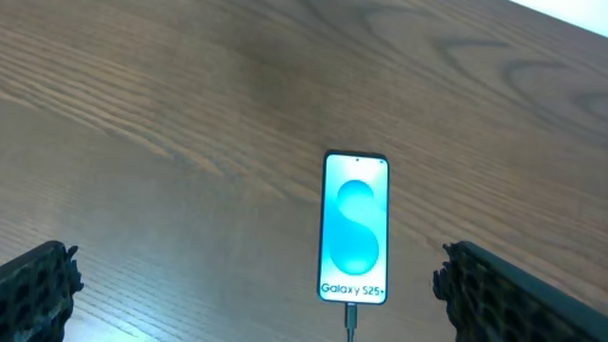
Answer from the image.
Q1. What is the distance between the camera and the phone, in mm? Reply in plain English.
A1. Roughly 446 mm from the viewpoint.

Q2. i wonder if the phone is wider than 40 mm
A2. yes

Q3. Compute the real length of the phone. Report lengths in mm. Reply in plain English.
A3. It's 161 mm long.

